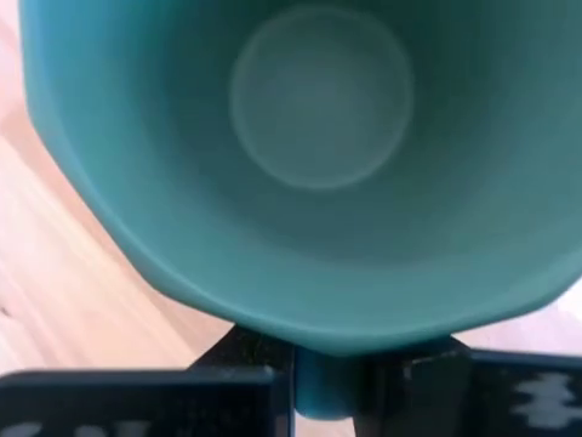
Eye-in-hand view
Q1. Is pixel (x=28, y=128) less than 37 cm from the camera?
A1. yes

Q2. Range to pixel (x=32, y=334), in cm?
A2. 21.2 cm

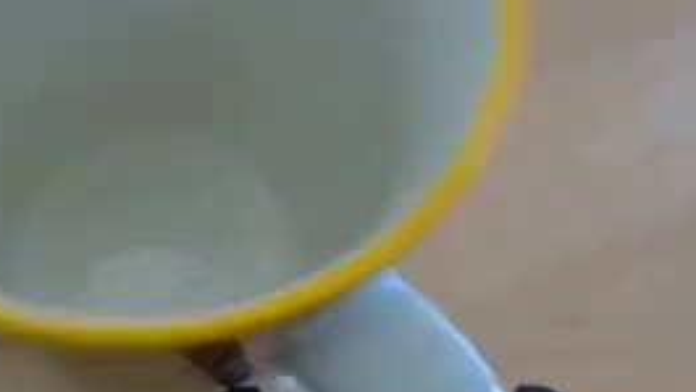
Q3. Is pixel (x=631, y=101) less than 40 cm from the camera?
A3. yes

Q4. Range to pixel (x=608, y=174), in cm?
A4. 22.0 cm

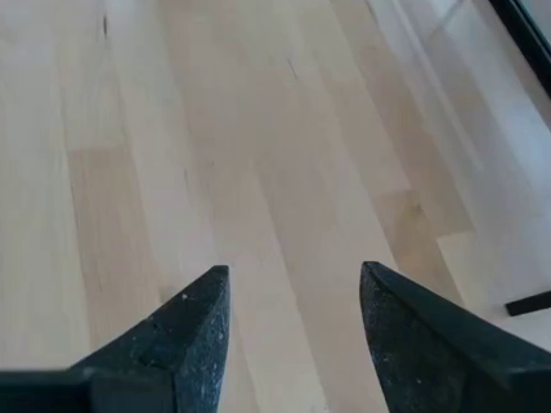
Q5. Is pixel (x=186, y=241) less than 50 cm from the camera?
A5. yes

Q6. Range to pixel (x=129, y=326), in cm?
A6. 26.6 cm

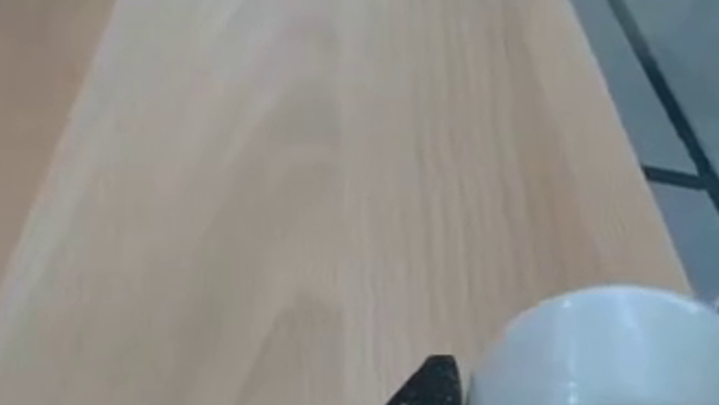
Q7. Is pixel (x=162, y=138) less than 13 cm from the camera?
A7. no

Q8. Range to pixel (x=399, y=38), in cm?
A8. 28.9 cm

